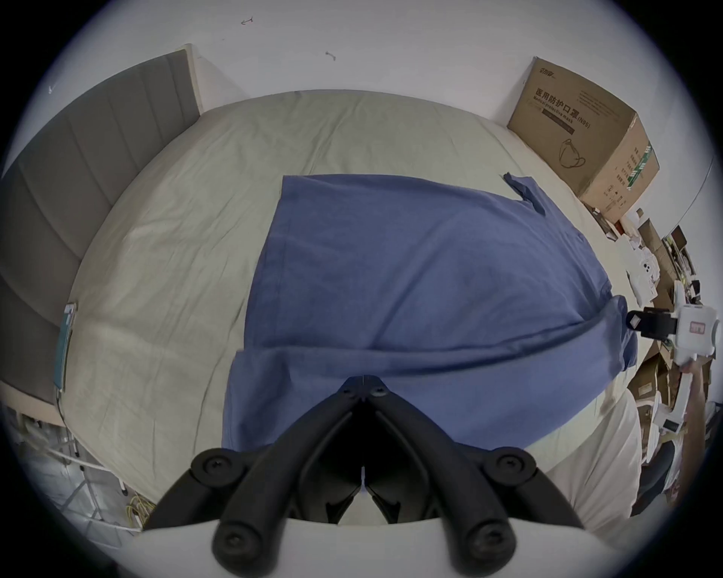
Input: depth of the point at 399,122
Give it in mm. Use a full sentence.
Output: The distance from the camera to the point at 399,122 comes out to 439 mm.
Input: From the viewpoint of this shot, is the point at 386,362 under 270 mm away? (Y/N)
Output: Y.
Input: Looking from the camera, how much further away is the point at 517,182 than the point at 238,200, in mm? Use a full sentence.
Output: Relative to the point at 238,200, the point at 517,182 is further back by 99 mm.
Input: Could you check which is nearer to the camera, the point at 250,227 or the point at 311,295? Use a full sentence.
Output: Depth-wise, of the point at 250,227 and the point at 311,295, the nearer is the point at 311,295.
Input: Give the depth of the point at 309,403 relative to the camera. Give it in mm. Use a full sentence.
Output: From the lens, the point at 309,403 is about 146 mm away.
